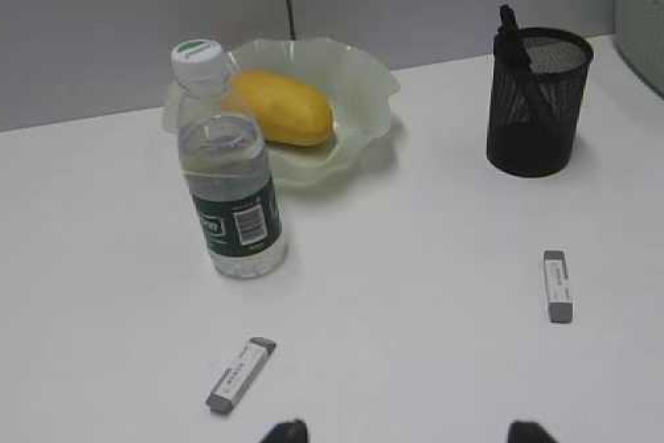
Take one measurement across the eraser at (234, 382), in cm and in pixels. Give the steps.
Physical size ≈ 6.2 cm
Opposite edges: (214, 411), (266, 338)
Apparent size = √((266 - 214)² + (411 - 338)²) = 90 px
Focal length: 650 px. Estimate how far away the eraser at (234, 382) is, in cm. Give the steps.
Distance = focal length · physical size / apparent size = 650 · 6.2 / 90 = 44.8 cm
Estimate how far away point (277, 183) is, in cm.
58.6
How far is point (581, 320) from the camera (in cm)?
46.9
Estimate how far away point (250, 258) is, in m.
0.487
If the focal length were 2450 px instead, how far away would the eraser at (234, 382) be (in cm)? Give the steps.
Distance = focal length · physical size / apparent size = 2450 · 6.2 / 90 = 168.8 cm
